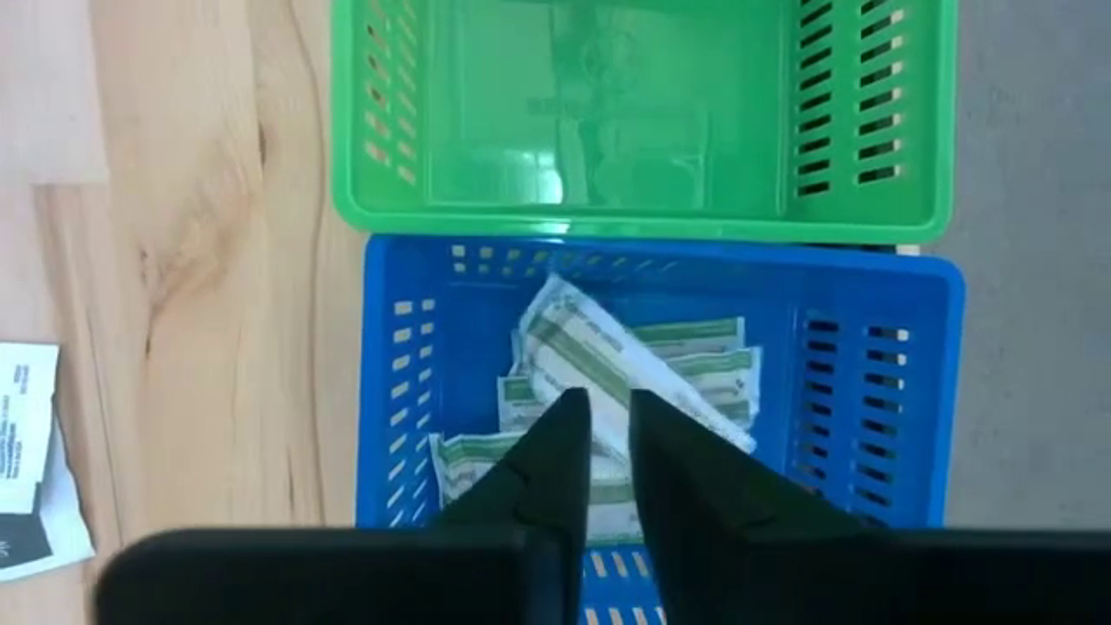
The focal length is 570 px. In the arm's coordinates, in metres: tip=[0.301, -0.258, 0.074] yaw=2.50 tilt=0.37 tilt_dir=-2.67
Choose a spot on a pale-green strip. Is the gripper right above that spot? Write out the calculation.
Pale-green strip: at (599, 355)
Where the gripper would land: (554, 368)
Gap right in the image ≈ 0.014 m
Gap up in the image ≈ 0.004 m
Image right, in the arm's axes = (cos(yaw), sin(yaw)) = (cos(2.50), sin(2.50)) = (-0.801, 0.598)
Image up, in the arm's axes = (-sin(yaw), cos(yaw)) = (-0.598, -0.801)
Move = gap right × image right + gap up × image up = 0.014 × (-0.801, 0.598) + 0.004 × (-0.598, -0.801) = (-0.014, 0.005) m
Target = tip + move = (0.301, -0.258) + (-0.014, 0.005) = (0.287, -0.253) m
Length of the move = √((-0.014)² + 0.005²) = 0.015 m
Lined up (within 0.02 m)? 0.015 < 0.02, so yes
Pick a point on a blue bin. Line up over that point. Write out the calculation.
Blue bin: at (868, 349)
Where the gripper would land: (554, 368)
Gap right in the image ≈ 0.092 m
Gap up in the image ≈ 0.007 m
Image right, in the arm's axes = (cos(yaw), sin(yaw)) = (cos(2.50), sin(2.50)) = (-0.801, 0.598)
Image up, in the arm's axes = (-sin(yaw), cos(yaw)) = (-0.598, -0.801)
Move = gap right × image right + gap up × image up = 0.092 × (-0.801, 0.598) + 0.007 × (-0.598, -0.801) = (-0.078, 0.049) m
Target = tip + move = (0.301, -0.258) + (-0.078, 0.049) = (0.223, -0.209) m
Length of the move = √((-0.078)² + 0.049²) = 0.092 m
Lined up already (within 0.02 m)? 0.092 ≥ 0.02, so no
